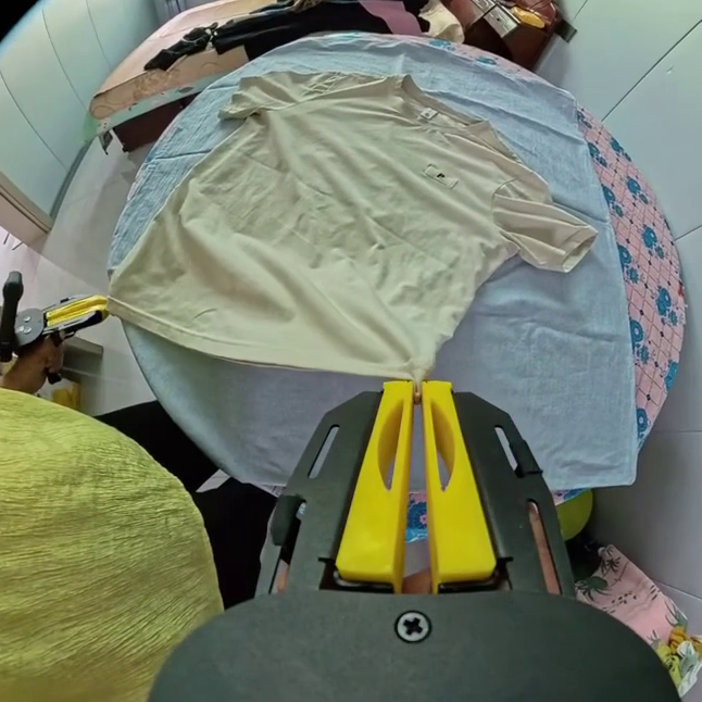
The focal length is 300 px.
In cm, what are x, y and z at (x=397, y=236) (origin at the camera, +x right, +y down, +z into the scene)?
(7.9, -21.5, 54.7)

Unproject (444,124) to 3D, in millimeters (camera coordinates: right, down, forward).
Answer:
(200, -581, 634)

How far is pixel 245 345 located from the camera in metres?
0.503

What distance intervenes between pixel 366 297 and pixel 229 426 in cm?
30.9

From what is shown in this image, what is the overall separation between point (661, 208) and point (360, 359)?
1156 mm

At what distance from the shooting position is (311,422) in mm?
475

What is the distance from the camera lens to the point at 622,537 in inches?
31.77

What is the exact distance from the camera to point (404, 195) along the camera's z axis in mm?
576

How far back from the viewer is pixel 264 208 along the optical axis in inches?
22.25

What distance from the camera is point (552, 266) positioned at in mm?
532

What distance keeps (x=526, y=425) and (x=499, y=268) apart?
30.9cm

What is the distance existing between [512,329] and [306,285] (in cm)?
37.9

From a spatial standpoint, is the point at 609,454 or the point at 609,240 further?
the point at 609,240

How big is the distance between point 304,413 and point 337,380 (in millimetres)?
73

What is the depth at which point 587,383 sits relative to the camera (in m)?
0.484

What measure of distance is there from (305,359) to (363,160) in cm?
44.4

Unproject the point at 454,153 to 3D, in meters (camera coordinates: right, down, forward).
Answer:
(0.214, -0.468, 0.607)

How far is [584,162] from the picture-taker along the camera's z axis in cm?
62.7

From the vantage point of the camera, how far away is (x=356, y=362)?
478 mm
